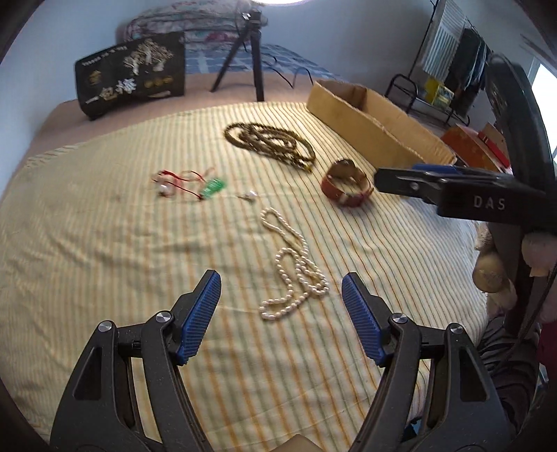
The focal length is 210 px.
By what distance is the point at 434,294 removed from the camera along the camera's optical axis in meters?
0.179

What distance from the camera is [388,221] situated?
0.752ft

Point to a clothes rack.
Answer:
(449, 63)

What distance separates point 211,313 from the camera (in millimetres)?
95

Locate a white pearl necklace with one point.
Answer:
[296,271]

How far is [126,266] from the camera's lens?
0.471 ft

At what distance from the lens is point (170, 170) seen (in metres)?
0.216

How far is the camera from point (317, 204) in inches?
8.78

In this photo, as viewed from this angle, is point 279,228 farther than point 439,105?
No

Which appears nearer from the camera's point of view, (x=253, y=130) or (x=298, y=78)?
(x=253, y=130)

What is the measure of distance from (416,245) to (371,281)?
89mm

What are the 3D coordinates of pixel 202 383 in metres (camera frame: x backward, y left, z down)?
(-0.108, 0.053, 0.112)

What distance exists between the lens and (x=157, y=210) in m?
0.181

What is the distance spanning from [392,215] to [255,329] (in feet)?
0.658

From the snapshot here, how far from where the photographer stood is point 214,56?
69.6cm

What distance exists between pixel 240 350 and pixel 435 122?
2954 millimetres

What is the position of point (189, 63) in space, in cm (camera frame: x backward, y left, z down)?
(-57.2, 32.3, -56.1)

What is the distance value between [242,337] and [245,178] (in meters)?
0.158

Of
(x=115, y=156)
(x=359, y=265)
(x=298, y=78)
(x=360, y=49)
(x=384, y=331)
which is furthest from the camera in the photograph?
(x=360, y=49)
